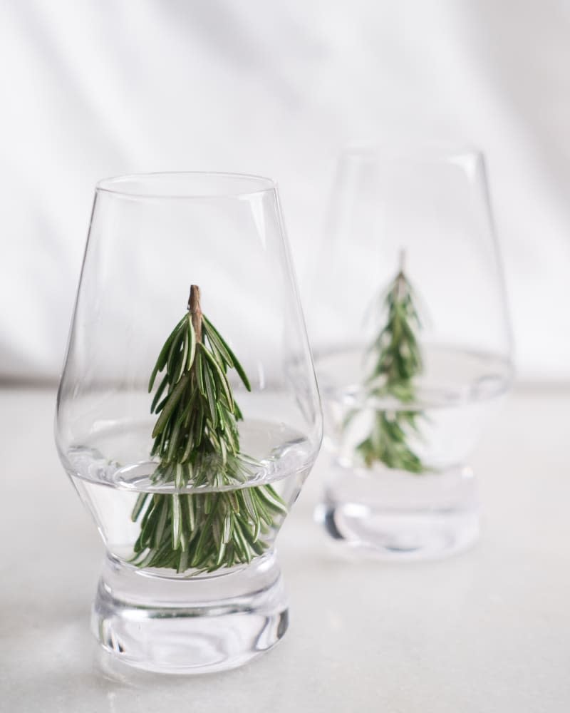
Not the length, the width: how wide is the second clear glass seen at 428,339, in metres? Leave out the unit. 0.061
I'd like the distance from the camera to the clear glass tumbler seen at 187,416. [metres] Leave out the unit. 0.386
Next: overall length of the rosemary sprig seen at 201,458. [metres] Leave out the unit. 0.070
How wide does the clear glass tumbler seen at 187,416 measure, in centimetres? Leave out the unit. 6.5
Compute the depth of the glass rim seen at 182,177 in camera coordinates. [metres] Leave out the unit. 0.408
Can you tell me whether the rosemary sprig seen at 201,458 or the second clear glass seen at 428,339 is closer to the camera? rosemary sprig
